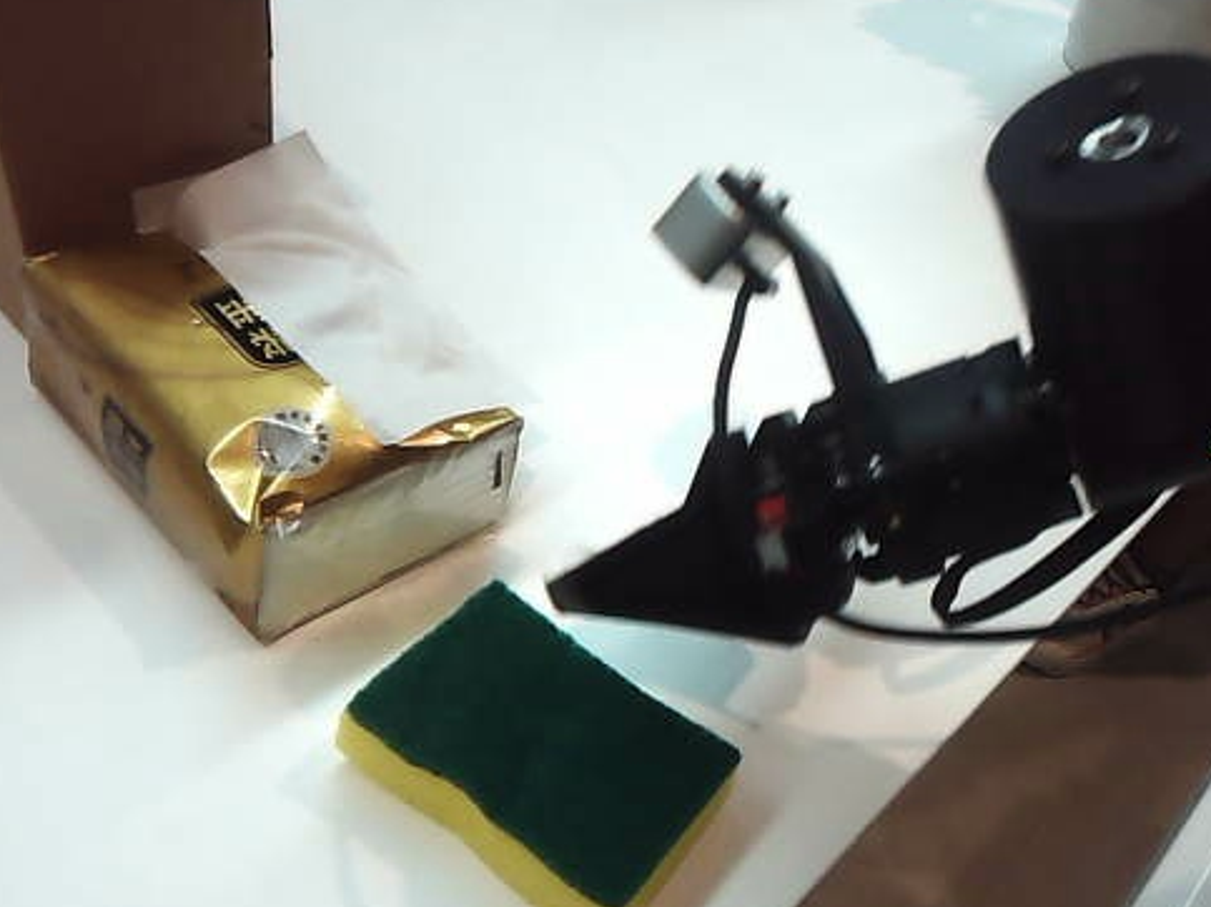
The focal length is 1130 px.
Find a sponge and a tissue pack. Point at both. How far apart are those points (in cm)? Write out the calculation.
Sponge: pixel (570, 777), depth ≈ 34.1 cm
Tissue pack: pixel (246, 457), depth ≈ 34.3 cm
Difference across the image ≈ 13.7 cm
Depth difference = 34.3 − 34.1 = 0.2 cm
Total distance = √(difference across the image² + depth difference²) = √(13.7² + 0.2²) = 13.7 cm
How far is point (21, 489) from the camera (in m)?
0.377
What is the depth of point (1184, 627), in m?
1.702
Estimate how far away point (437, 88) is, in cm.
60.6
